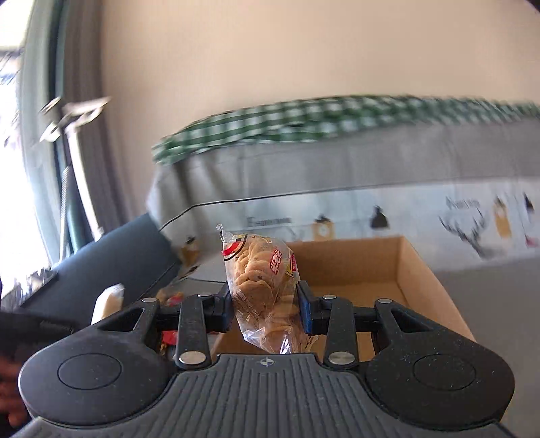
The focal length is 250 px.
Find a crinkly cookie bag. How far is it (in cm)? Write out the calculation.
Position in the image: (261, 279)
Endpoints: (230, 294), (298, 281)
Span in the image = √((298 - 230)² + (294 - 281)²) = 69 px
True span ≈ 3.6 cm
Distance from the camera = focal length · true span / span in the image = 250 · 3.6 / 69 = 13.0 cm
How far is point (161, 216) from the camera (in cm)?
68.9
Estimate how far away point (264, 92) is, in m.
0.812
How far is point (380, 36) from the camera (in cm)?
65.5
